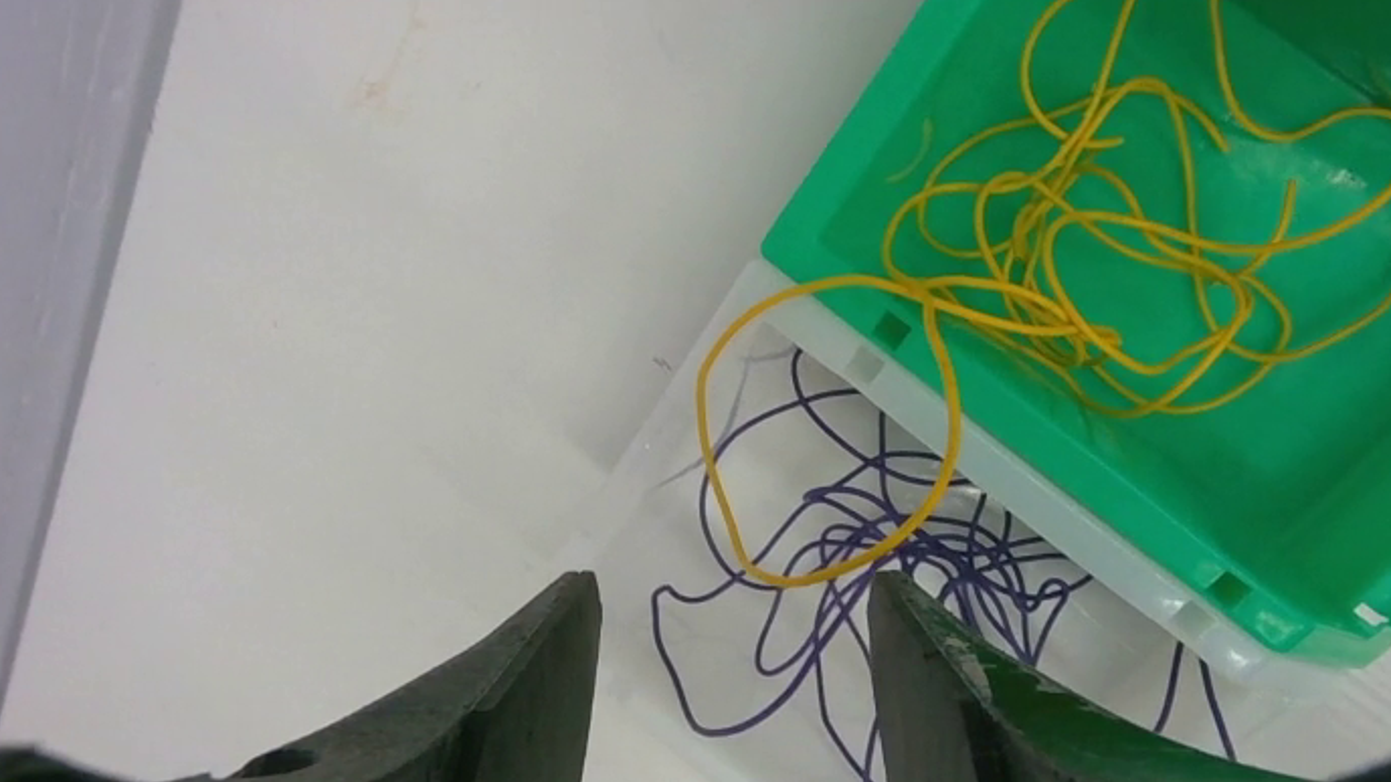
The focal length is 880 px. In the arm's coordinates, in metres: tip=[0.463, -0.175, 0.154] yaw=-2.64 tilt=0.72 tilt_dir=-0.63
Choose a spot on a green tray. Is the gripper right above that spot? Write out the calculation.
Green tray: pixel (1321, 500)
Spot straight below the gripper: (884, 438)
Gap right in the picture ≈ 0.118 m
Gap up in the picture ≈ -0.011 m
Picture right, in the arm's axes = (cos(yaw), sin(yaw)) = (cos(-2.64), sin(-2.64)) = (-0.877, -0.481)
Picture up, in the arm's axes = (-sin(yaw), cos(yaw)) = (0.481, -0.877)
Move = gap right · picture right + gap up · picture up = 0.118 · (-0.877, -0.481) + (-0.011) · (0.481, -0.877) = (-0.109, -0.047) m
New position = tip + move = (0.463, -0.175) + (-0.109, -0.047) = (0.354, -0.222) m
Distance to move = √((-0.109)² + (-0.047)²) = 0.119 m
Lined up (within 0.02 m)? 0.119 ≥ 0.02, so no
